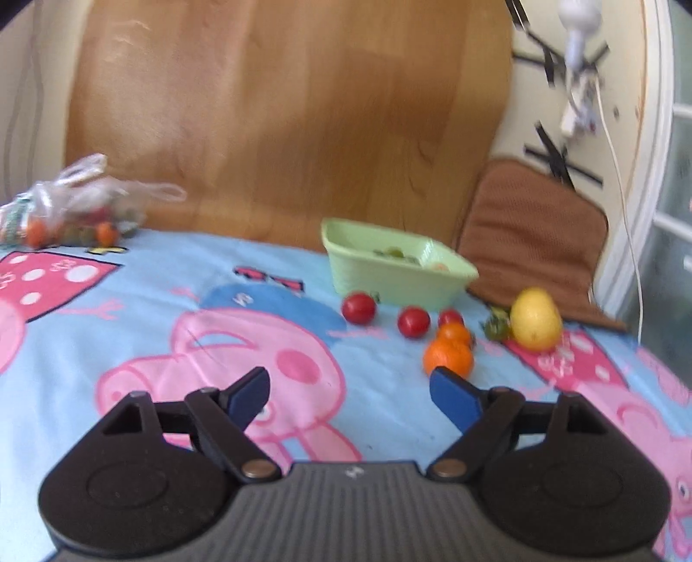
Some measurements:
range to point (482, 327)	33.5 cm.
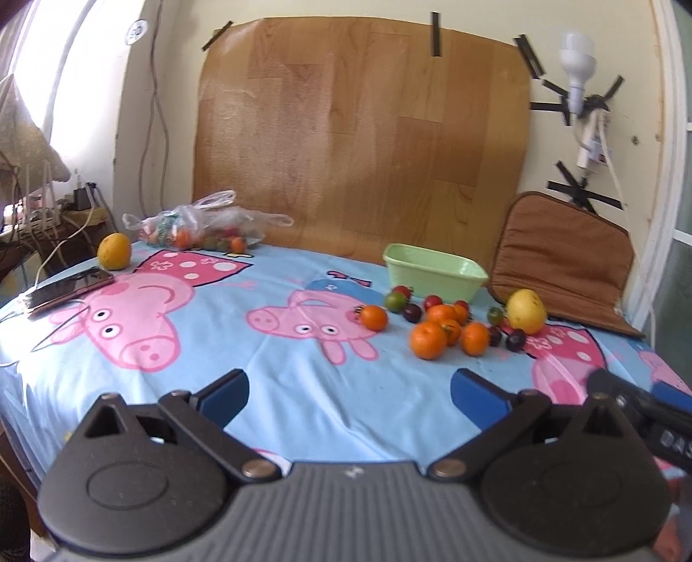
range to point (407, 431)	24.2 cm.
